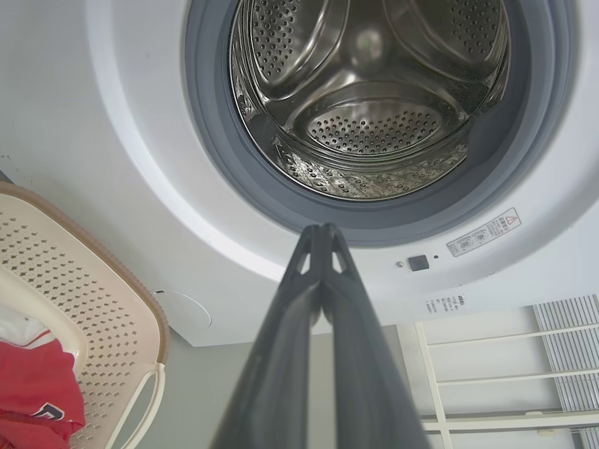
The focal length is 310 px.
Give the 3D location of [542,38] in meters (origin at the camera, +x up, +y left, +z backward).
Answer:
(0.146, -0.189, -0.214)

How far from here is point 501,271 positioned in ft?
1.113

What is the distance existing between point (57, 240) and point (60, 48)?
0.210m

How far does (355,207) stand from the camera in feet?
1.358

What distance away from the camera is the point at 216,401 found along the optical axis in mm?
652

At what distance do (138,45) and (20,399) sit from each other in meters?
0.345

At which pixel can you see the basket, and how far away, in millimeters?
(135, 294), 420 millimeters

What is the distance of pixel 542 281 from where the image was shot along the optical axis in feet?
1.097

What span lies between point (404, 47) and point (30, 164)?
2.050ft

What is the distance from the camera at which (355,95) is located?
648mm

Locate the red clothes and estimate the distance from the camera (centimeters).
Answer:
(4, 386), 28.6 centimeters

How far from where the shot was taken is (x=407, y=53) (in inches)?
22.51

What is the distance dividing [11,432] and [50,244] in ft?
0.638

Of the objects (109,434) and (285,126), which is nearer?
(109,434)

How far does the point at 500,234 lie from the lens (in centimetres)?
33.1

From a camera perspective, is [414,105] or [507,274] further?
[414,105]

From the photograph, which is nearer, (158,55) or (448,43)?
(158,55)

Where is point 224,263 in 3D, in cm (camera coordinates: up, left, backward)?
(-5.3, 10.1, -43.2)

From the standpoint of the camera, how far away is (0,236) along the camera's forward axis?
1.235 feet
